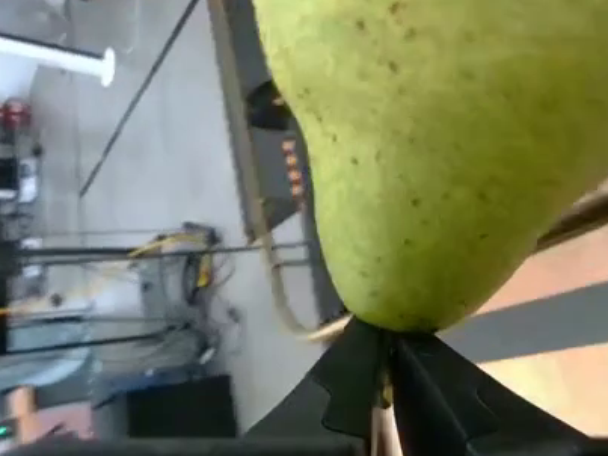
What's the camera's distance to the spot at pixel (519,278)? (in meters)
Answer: 0.23 m
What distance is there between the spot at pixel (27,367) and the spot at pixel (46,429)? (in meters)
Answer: 0.43 m
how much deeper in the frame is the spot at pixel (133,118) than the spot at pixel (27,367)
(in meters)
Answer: 1.07 m
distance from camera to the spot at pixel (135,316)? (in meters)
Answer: 3.18 m
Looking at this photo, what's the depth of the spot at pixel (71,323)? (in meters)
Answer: 3.03 m
